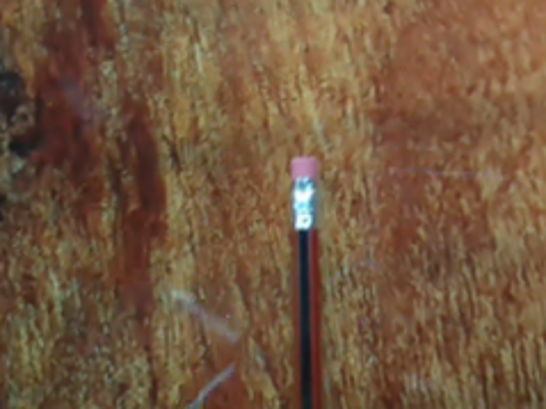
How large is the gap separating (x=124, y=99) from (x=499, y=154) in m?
0.11

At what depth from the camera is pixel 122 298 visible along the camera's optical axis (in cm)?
29.5

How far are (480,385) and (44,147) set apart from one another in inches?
5.47

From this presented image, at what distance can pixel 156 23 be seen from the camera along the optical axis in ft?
0.96

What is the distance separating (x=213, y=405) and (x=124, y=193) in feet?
0.21

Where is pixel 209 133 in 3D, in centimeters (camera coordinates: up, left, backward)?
(2.0, 1.8, -29.2)

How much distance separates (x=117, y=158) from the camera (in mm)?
295

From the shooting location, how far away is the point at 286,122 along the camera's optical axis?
290 mm

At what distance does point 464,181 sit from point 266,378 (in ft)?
0.26

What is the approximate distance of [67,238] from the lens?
29.7 centimetres

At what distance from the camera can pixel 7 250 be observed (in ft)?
0.98

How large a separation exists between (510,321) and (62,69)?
144 mm

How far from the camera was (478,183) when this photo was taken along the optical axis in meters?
0.28

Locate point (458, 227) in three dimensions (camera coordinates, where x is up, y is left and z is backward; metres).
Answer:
(-0.006, -0.052, -0.285)

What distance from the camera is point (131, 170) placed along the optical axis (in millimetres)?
295

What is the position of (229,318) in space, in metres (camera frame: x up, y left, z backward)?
(-0.032, 0.012, -0.292)

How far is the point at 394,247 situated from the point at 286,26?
6.9cm

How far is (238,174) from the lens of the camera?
11.48 inches
